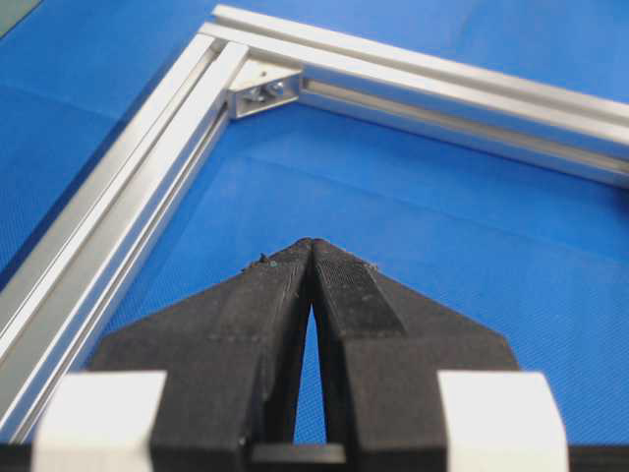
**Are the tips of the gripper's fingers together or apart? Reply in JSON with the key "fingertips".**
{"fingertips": "together"}

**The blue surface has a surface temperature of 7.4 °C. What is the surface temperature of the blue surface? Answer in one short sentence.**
The blue surface is at 7.4 °C.

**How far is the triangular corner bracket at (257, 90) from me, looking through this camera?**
31.3 cm

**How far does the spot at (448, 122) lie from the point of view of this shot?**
31.5 cm

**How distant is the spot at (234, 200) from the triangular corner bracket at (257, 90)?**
6.2 cm

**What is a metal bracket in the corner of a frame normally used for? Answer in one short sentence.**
It holds two rails firmly together at an angle.

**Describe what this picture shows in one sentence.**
Two silver metal rails meet at a corner with a bracket on a blue surface, with the dark gripper fingers in the foreground.

